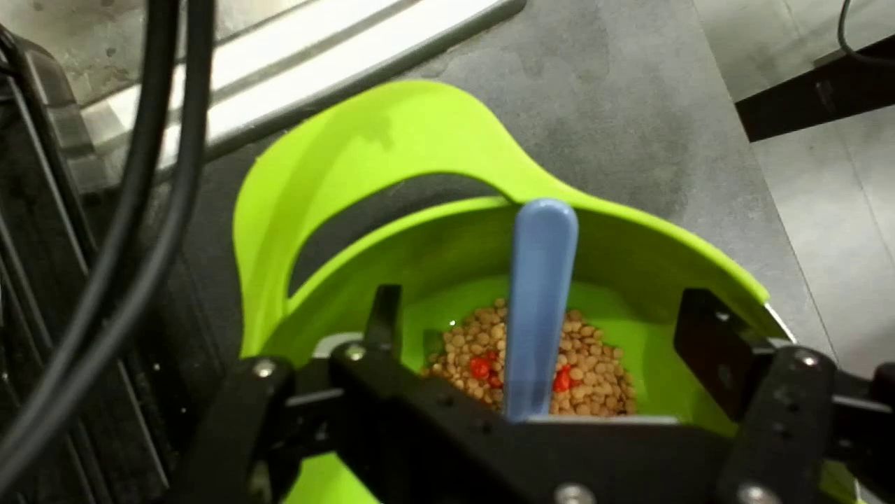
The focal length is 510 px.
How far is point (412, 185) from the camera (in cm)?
23.1
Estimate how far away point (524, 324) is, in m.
0.156
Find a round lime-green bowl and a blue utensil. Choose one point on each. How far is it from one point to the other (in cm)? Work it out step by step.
Round lime-green bowl: pixel (411, 130), depth ≈ 14.7 cm
Blue utensil: pixel (545, 229), depth ≈ 14.1 cm
Gap in the image plane ≈ 4.7 cm
Depth gap = 14.7 - 14.1 = 0.6 cm
Distance = √(gap in the image plane² + depth gap²) = √(4.7² + 0.6²) = 4.7 cm
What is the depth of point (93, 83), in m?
0.235
